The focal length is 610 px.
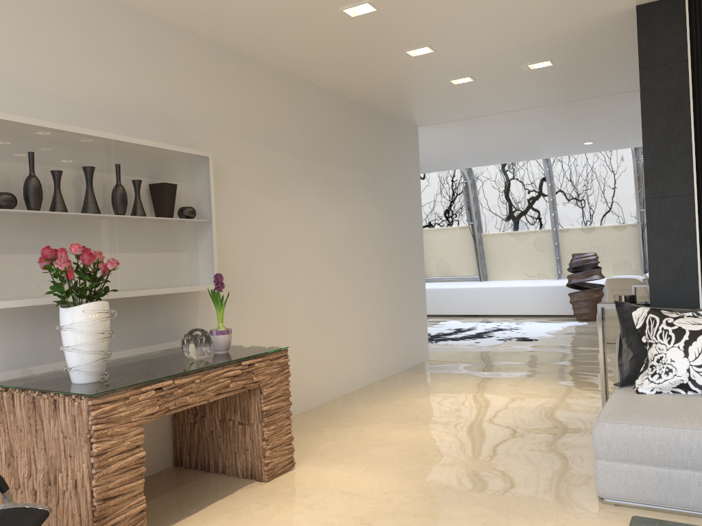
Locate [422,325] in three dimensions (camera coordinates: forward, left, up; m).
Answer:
(7.44, -0.88, -0.77)

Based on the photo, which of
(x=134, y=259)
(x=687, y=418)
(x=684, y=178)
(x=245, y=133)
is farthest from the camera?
(x=245, y=133)

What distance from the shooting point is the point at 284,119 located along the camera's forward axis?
5.11 meters

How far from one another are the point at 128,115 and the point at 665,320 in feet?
11.1

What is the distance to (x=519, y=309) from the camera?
477 inches

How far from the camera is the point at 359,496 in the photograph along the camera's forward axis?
10.7 feet

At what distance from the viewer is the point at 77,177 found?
10.5 feet

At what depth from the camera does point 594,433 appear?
9.86 feet

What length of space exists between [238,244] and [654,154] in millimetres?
2973

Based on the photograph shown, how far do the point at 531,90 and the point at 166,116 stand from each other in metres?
3.80

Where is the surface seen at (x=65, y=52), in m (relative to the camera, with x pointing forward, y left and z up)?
(3.36, 1.58, 1.16)

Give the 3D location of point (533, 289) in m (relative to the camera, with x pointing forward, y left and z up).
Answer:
(11.99, -3.59, -0.52)

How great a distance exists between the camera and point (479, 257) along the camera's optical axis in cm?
1266

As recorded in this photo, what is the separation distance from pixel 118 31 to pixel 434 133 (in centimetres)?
503

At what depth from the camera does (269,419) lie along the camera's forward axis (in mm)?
3539

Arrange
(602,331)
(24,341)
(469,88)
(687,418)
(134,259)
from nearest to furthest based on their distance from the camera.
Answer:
1. (687,418)
2. (24,341)
3. (134,259)
4. (602,331)
5. (469,88)

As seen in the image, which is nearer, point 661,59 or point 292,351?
point 661,59

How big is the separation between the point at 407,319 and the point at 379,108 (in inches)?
94.7

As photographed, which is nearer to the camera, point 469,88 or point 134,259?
point 134,259

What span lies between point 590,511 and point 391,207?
4.35m

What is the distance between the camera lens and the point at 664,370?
330 cm

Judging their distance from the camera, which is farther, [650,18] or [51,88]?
[650,18]

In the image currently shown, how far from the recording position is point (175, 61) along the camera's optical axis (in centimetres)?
407
